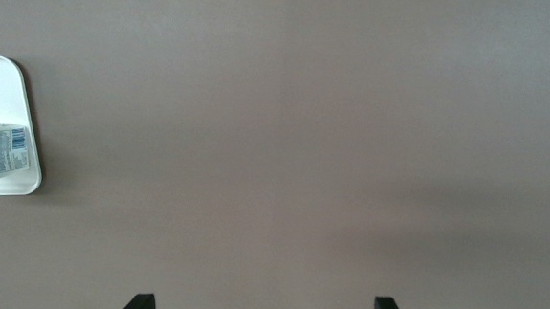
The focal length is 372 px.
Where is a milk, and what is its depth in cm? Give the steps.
Location: (3, 155)
Edges: (7, 125), (7, 173)
Size in pixels = 173 − 125 = 48 px
Real size ≈ 7.3 cm
Depth = focal length × real size ÷ size in pixels = 372 × 7.3 ÷ 48 = 56.6 cm
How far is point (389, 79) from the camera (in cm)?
55.6
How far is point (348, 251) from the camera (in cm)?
62.1
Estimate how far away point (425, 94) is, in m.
0.558
